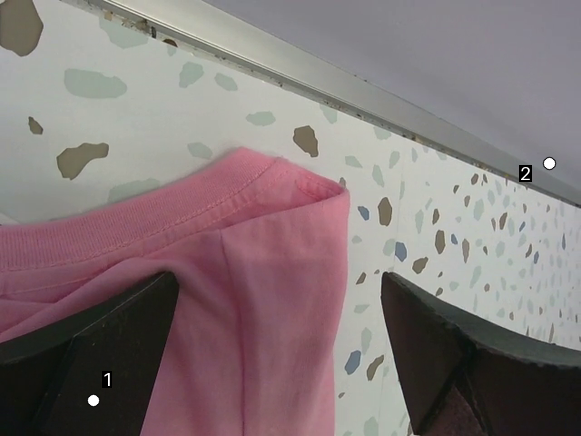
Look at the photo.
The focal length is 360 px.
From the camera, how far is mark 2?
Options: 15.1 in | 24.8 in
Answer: 15.1 in
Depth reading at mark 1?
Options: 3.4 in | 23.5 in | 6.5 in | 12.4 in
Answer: 3.4 in
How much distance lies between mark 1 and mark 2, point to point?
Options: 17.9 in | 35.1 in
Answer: 17.9 in
